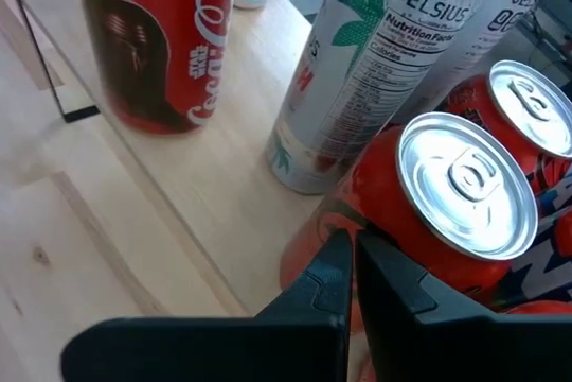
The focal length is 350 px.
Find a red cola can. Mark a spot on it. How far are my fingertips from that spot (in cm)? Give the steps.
Where the fingertips would meet: pixel (360, 247), depth ≈ 10.9 cm
Red cola can: pixel (158, 38), depth ≈ 14.9 cm
Forward = object depth - fingertip depth = 14.9 - 10.9 = 4.0 cm
Right of the fingertips ≈ -8.4 cm
Down from the fingertips ≈ -8.3 cm
Straight-line distance = √(forward² + right² + down²) = √(4.0² + (-8.4)² + (-8.3)²) = 12.5 cm
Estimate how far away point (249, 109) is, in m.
0.249
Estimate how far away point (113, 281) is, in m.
0.294
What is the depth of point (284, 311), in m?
0.060
